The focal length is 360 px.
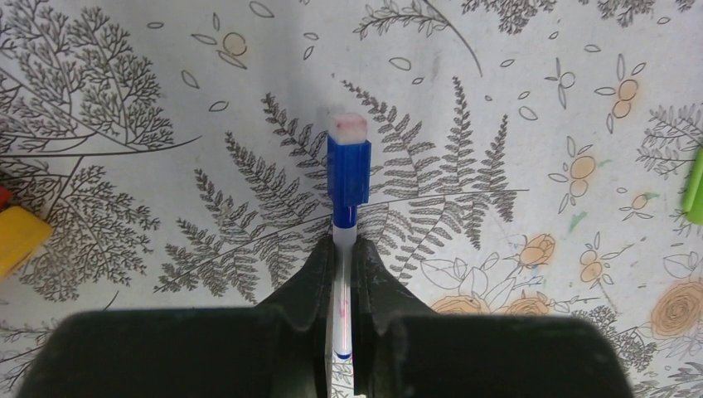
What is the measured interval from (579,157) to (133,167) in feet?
0.604

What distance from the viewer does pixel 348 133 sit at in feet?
0.376

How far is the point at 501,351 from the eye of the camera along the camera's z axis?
3.2cm

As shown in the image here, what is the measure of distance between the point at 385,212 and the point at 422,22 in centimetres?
7.4

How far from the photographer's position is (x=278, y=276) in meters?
0.151

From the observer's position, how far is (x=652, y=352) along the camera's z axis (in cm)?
21.9

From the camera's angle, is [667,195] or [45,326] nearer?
[45,326]

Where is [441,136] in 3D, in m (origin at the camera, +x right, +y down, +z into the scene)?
(0.036, -0.027, 0.144)

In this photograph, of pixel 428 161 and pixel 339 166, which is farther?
pixel 428 161

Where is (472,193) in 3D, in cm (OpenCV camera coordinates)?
(5.2, -0.4, 15.6)

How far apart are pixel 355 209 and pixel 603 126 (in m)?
0.120

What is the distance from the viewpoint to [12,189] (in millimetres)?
120

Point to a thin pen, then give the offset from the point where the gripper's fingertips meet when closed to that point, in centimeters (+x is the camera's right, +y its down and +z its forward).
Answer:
(346, 236), offset (0.0, -0.6, -1.8)

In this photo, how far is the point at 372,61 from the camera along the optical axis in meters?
0.129

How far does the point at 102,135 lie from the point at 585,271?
22.5 centimetres

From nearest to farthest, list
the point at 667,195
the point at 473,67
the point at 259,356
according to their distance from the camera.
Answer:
the point at 259,356 < the point at 473,67 < the point at 667,195

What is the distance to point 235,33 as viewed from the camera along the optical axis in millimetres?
118

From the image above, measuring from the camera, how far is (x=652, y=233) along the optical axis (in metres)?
0.185
